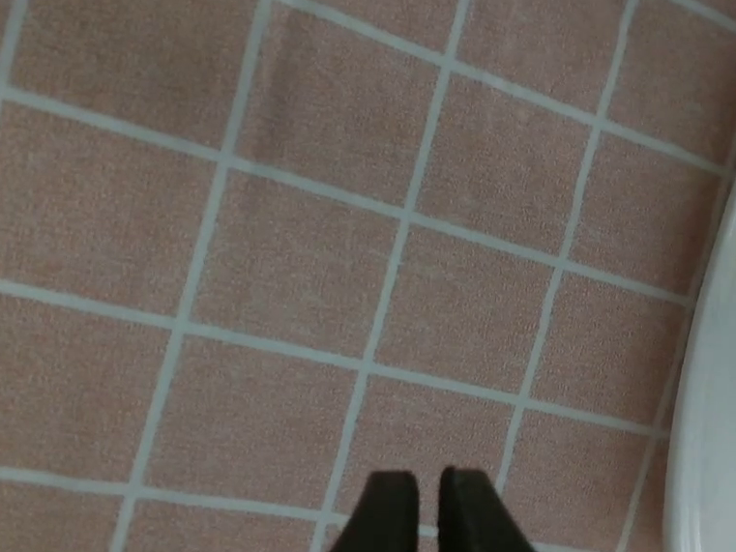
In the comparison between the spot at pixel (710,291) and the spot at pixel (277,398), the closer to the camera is the spot at pixel (277,398).
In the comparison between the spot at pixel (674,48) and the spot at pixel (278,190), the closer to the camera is the spot at pixel (278,190).
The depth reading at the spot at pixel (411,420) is twenty-two centimetres.
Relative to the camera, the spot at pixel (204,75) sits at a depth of nineteen centimetres.
